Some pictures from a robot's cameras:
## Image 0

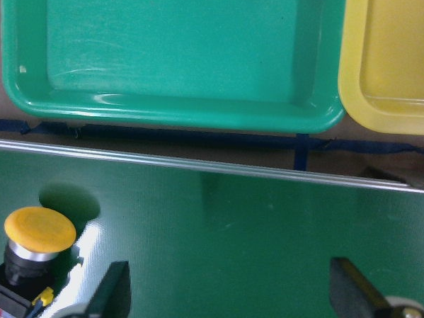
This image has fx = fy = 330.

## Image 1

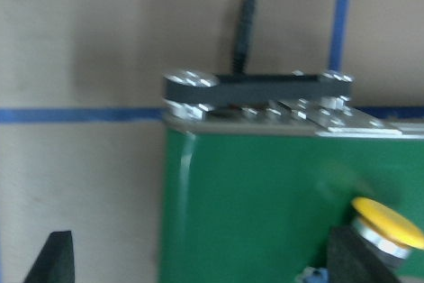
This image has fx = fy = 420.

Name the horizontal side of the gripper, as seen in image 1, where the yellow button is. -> right
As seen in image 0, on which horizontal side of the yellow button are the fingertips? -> right
